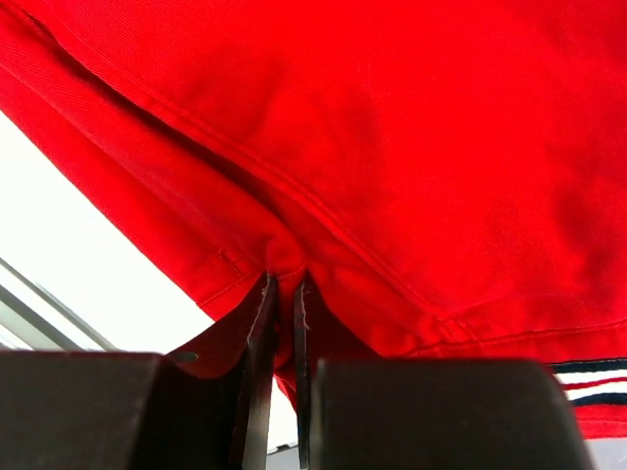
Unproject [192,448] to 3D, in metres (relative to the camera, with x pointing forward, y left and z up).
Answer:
(0.039, 0.012, -0.020)

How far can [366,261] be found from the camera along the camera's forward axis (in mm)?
116

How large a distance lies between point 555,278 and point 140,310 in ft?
0.519

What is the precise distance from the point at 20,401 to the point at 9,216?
159mm

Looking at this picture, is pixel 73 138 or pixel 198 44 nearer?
pixel 198 44

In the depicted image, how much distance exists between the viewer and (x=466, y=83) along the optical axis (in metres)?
0.082

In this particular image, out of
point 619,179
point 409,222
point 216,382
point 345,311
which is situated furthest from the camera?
point 345,311

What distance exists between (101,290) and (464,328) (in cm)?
14.6

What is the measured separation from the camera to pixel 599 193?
0.083m

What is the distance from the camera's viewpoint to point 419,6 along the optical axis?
0.254 feet

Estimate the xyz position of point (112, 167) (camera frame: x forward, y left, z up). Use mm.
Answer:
(130, 64, 21)

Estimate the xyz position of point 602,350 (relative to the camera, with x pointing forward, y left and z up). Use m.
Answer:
(0.103, -0.072, -0.029)

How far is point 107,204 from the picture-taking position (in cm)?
13.3

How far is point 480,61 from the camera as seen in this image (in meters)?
0.079

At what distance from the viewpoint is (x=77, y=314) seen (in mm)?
186

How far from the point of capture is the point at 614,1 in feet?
0.221

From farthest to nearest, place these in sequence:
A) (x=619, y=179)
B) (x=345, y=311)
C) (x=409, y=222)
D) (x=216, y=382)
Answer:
1. (x=345, y=311)
2. (x=409, y=222)
3. (x=619, y=179)
4. (x=216, y=382)

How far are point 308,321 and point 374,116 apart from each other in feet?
0.159

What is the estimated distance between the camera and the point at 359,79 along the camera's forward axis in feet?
0.292

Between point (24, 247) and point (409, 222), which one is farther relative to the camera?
point (24, 247)

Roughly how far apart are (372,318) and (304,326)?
0.052 meters

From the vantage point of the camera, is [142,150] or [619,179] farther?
[142,150]
